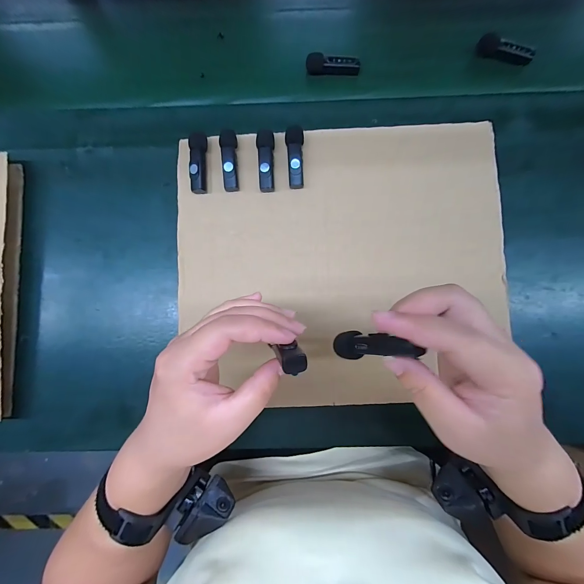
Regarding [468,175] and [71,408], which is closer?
[468,175]

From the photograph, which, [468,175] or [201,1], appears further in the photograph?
[201,1]

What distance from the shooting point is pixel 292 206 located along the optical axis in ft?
1.055

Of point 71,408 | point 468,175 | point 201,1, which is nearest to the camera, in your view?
point 468,175

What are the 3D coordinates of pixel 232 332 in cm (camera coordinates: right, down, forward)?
(-3.5, 2.4, 17.5)

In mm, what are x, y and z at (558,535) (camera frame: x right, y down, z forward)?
(186, 171, 206)

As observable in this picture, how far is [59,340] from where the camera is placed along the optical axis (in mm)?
353

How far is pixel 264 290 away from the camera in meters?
0.318

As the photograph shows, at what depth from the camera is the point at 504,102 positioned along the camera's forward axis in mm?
344

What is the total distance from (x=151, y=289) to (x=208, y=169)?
0.504 feet

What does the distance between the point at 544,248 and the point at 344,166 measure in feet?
0.810

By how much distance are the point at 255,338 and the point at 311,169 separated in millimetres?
218

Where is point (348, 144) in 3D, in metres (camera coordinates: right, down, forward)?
(0.060, -0.158, 0.315)

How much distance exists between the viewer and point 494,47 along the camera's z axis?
354 mm

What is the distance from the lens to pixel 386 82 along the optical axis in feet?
1.202

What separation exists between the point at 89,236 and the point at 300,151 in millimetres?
272

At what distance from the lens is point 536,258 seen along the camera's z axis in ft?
1.103

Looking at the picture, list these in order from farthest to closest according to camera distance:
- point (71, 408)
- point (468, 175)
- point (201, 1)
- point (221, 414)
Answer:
point (201, 1)
point (71, 408)
point (468, 175)
point (221, 414)

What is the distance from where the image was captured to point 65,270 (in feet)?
1.162

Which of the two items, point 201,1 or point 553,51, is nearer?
point 553,51

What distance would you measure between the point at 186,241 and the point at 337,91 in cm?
26.1

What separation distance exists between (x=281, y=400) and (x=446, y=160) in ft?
1.006

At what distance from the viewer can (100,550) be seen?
243 millimetres
